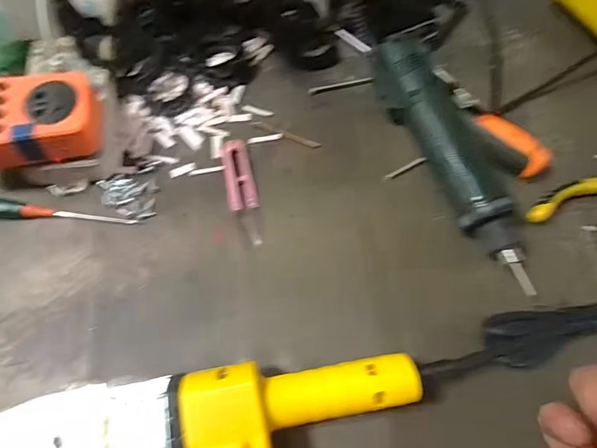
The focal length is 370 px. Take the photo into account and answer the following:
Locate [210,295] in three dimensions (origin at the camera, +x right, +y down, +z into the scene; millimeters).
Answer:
(-72, 59, 294)

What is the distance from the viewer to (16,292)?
275 millimetres

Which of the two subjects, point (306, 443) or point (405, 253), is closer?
point (306, 443)

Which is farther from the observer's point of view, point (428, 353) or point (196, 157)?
point (196, 157)

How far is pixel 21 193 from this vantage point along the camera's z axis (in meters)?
0.306

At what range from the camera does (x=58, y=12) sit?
1.118 feet

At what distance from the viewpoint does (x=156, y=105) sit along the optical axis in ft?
1.185

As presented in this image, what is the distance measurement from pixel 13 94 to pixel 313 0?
1.016 ft

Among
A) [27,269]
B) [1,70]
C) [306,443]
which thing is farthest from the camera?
[1,70]

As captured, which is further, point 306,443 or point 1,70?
point 1,70

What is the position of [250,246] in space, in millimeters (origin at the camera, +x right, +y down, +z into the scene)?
(-42, 20, 313)

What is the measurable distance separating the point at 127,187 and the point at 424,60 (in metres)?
0.283

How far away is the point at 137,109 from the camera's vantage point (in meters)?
0.356

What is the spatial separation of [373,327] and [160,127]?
0.862 ft

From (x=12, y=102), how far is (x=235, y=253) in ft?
0.683

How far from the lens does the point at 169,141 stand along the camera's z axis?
348mm

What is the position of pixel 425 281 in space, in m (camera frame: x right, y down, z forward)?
(0.100, 0.048, 0.313)

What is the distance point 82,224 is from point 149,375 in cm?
14.5

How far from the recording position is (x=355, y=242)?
0.328 meters

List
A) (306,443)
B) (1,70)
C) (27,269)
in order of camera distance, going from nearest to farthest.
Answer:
(306,443)
(27,269)
(1,70)

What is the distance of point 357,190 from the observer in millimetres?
351

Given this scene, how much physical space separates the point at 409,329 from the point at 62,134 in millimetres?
303

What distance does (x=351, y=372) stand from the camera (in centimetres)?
24.3
